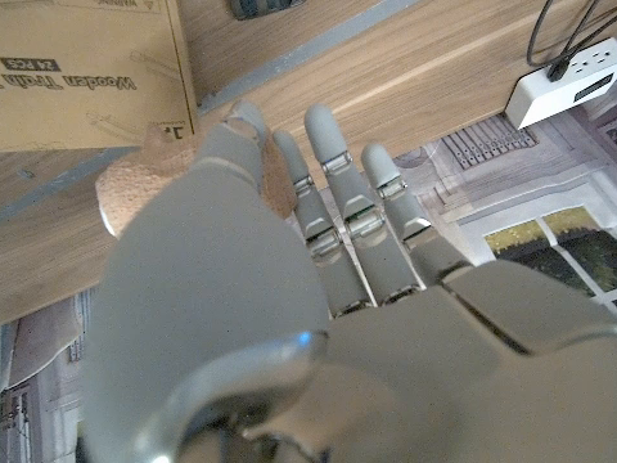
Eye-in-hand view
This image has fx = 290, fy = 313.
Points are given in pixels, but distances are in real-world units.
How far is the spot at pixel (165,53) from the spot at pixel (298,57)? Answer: The distance is about 15.4 cm.
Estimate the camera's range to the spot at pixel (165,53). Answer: Estimated at 22.8 cm.
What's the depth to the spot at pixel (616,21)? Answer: Looks like 39.7 cm.
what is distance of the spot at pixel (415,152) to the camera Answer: I'd estimate 53.9 cm.
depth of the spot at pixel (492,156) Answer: The depth is 48.8 cm.
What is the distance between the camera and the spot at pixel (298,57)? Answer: Maybe 33.1 cm.
